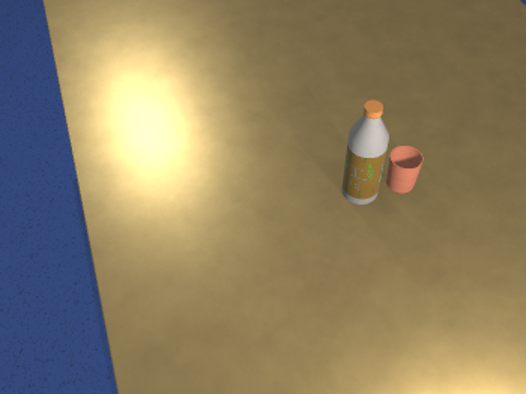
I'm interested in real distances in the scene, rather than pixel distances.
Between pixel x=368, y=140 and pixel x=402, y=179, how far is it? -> around 0.138 meters
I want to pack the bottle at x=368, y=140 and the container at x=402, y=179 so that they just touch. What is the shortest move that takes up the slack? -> around 0.018 meters
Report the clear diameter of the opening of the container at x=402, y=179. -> around 0.056 meters
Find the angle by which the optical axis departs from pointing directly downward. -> around 40 deg
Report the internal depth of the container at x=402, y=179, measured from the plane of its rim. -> around 0.063 meters
